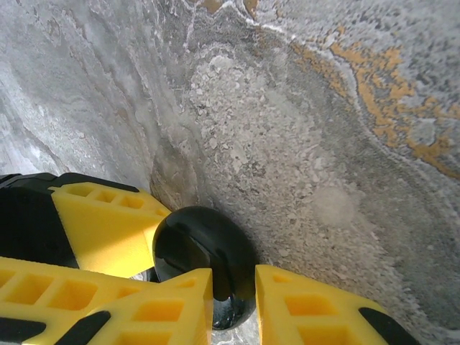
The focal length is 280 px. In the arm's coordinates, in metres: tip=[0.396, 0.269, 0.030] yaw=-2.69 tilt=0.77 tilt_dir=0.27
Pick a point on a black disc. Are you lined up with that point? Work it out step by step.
Black disc: pixel (195, 237)
Spot straight below the gripper: (234, 279)
Gap right in the picture ≈ -0.015 m
Gap up in the picture ≈ 0.011 m
Picture right, in the arm's axes = (cos(yaw), sin(yaw)) = (cos(-2.69), sin(-2.69)) = (-0.900, -0.436)
Picture up, in the arm's axes = (-sin(yaw), cos(yaw)) = (0.436, -0.900)
Move = gap right * picture right + gap up * picture up = -0.015 * (-0.900, -0.436) + 0.011 * (0.436, -0.900) = (0.018, -0.003) m
Target = tip + move = (0.396, 0.269) + (0.018, -0.003) = (0.414, 0.266) m
Length of the move = sqrt(0.018^2 + (-0.003)^2) = 0.018 m
Lined up (within 0.02 m)? 0.018 < 0.02, so yes
